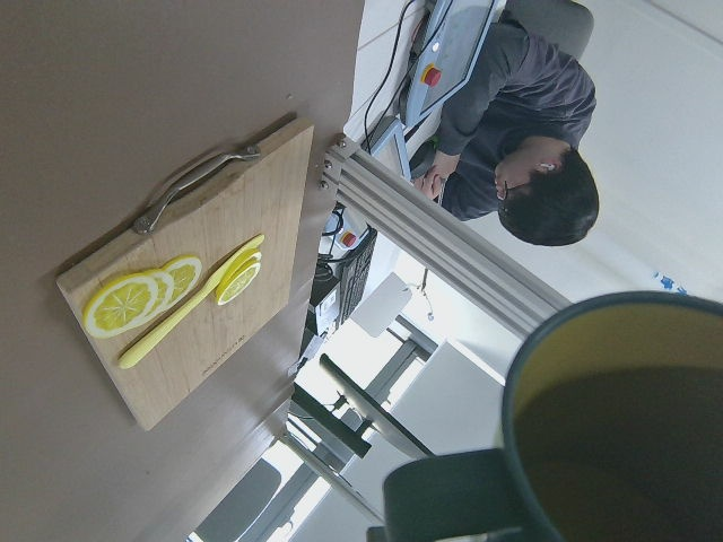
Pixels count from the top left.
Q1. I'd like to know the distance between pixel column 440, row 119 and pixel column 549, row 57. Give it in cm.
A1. 26

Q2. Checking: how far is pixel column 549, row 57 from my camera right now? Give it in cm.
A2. 112

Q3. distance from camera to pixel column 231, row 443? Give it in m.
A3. 1.09

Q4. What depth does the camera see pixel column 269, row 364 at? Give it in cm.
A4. 93

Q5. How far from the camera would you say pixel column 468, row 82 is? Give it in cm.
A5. 108

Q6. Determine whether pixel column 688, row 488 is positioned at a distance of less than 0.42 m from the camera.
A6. yes

